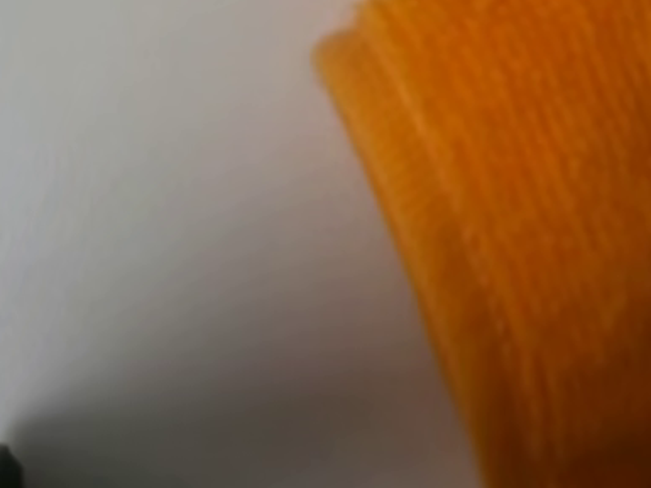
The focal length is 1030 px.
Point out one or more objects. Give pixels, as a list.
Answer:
- towel [616,156]

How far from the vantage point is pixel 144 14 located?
117 millimetres

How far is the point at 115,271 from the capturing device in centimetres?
12.2

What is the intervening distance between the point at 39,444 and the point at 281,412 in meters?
0.029

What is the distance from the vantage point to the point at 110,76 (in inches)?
4.65

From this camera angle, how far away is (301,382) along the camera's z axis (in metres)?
0.126

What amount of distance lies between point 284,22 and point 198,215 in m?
0.025

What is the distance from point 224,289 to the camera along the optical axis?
123 millimetres

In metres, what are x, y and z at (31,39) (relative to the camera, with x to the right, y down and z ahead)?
(-0.034, -0.023, 0.117)

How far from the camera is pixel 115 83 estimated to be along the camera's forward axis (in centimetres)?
11.8

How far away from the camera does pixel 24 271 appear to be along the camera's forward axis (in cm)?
12.1

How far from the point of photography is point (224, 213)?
0.400ft

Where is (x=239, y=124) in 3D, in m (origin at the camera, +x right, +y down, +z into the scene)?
(-0.010, -0.014, 0.120)
